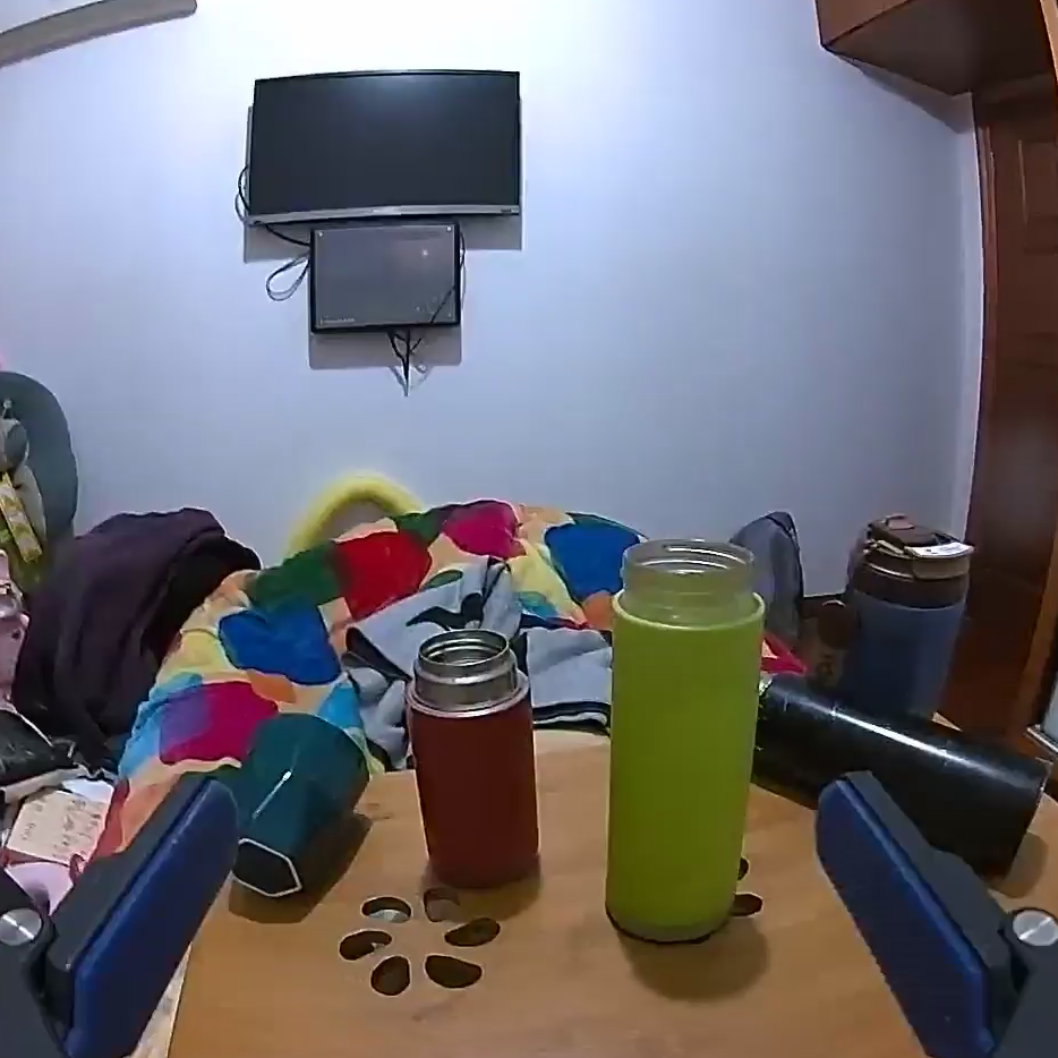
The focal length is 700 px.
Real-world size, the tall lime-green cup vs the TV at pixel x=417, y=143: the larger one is the TV.
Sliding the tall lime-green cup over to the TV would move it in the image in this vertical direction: up.
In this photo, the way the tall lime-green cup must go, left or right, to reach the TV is left.
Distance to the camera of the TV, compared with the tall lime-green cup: farther.
